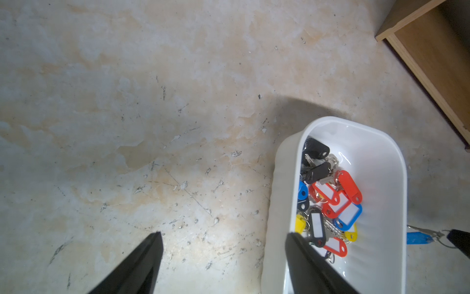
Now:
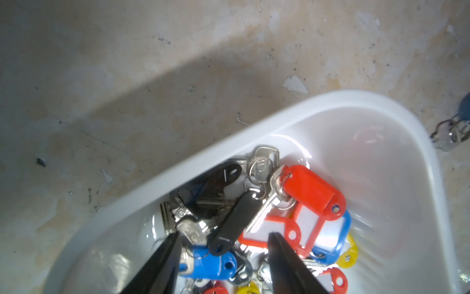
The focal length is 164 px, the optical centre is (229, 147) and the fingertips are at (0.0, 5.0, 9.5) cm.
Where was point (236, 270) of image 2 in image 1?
[304, 197]
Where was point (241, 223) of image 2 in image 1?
[320, 173]
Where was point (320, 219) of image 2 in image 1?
[349, 200]
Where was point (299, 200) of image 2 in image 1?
[343, 186]
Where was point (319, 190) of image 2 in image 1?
[352, 186]
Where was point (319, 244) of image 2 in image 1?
[341, 218]
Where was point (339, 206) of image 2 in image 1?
[359, 199]
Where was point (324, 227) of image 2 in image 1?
[349, 206]
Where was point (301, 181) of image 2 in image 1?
[345, 178]
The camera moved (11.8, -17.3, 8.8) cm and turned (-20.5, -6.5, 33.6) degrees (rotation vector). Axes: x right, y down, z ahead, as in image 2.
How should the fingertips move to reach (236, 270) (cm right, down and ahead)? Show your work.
In image 1: (304, 197)
Lens distortion: small
Without the rotation = (304, 197) rotated by (20.5, 6.5, -33.6) degrees = (327, 83)
Shift in y = 83 - 270 = -187 px
Pixels from centre = 83 - 147 = -64 px
Depth = (focal length * move down - pixels from centre * move ahead) / shift = (164 * (-17.3) - (-64) * 8.8) / (-187) = (-2837.2 - (-563.2)) / (-187) = -2274 / (-187) = 12.2 cm
Right of the camera: about 0.5 cm
Down from the camera: about 8.6 cm
From the fingertips = (right, down, depth) - fingertips = (0.5, 8.6, 12.2) - (0.0, 5.0, 9.5) = (0.5, 3.6, 2.7) cm
If I closed now, would that point be between the fingertips? no
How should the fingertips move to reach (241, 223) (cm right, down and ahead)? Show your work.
In image 1: (320, 173)
Lens distortion: small
Without the rotation = (320, 173) rotated by (20.5, 6.5, -33.6) degrees = (334, 47)
Shift in y = 47 - 223 = -176 px
Pixels from centre = 47 - 147 = -100 px
Depth = (focal length * move down - pixels from centre * move ahead) / shift = (164 * (-17.3) - (-100) * 8.8) / (-176) = (-2837.2 - (-880)) / (-176) = -1957.2 / (-176) = 11.1 cm
Right of the camera: about 0.8 cm
Down from the camera: about 4.8 cm
From the fingertips = (right, down, depth) - fingertips = (0.8, 4.8, 11.1) - (0.0, 5.0, 9.5) = (0.8, -0.2, 1.6) cm
If I closed now, would that point be between the fingertips? maybe
